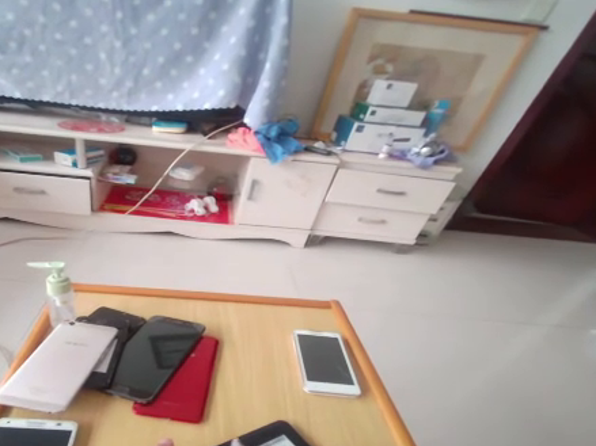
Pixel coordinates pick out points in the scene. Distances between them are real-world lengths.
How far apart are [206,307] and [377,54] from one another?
1.72 metres

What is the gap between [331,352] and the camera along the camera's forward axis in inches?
21.75

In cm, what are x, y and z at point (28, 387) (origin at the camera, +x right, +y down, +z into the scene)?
(-27.0, 21.9, 36.3)

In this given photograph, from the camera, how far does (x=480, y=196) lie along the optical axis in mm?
2568

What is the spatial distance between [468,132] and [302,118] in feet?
2.46

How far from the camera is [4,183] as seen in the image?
4.896 feet

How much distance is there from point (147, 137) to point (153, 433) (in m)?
1.50

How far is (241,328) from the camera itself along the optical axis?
0.57m

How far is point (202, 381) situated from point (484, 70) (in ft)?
6.76

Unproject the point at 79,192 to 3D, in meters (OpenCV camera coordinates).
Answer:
(-0.843, -0.168, 1.579)

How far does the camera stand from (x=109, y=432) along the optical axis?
0.35 meters

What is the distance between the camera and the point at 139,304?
1.864 feet

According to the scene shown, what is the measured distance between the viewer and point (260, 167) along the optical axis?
1650 mm

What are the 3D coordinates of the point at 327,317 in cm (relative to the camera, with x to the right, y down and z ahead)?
(4.1, 18.8, 64.8)

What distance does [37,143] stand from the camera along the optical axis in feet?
5.50

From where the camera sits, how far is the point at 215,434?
386mm
